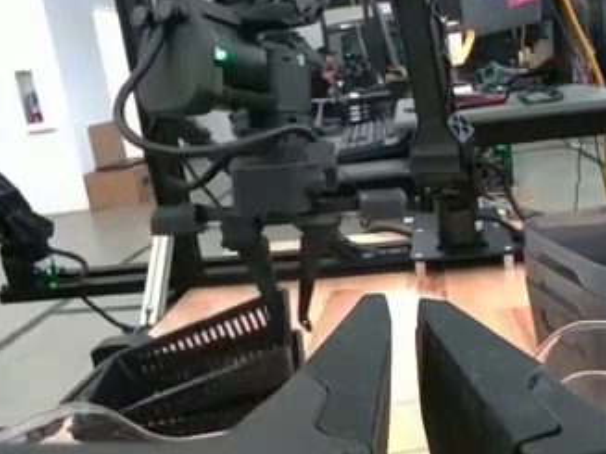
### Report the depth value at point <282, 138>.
419 mm.

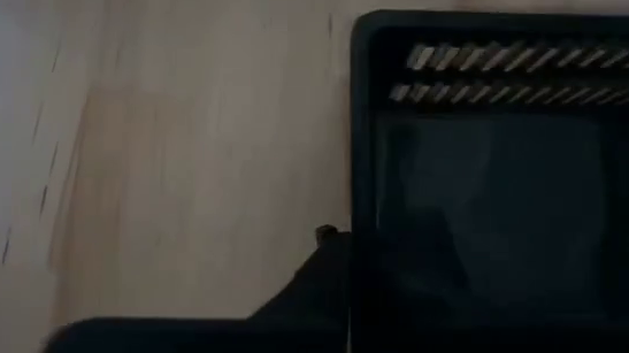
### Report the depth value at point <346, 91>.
152 mm.

